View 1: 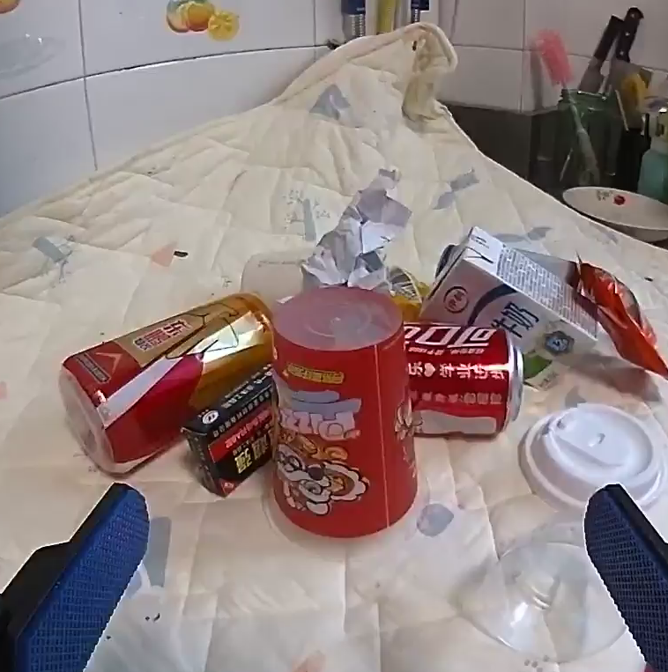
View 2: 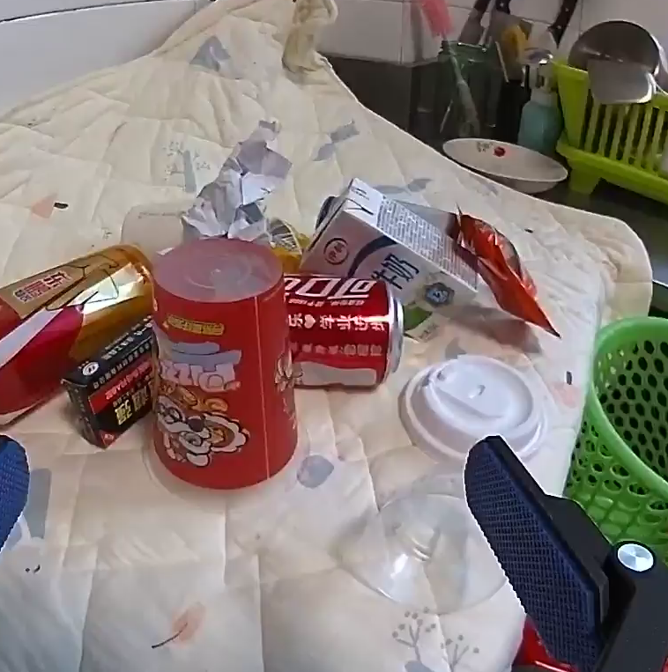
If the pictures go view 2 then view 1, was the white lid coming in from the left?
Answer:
Yes.
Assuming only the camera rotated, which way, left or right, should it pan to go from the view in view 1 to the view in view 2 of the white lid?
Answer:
Right.
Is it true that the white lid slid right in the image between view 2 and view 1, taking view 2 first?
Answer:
Yes.
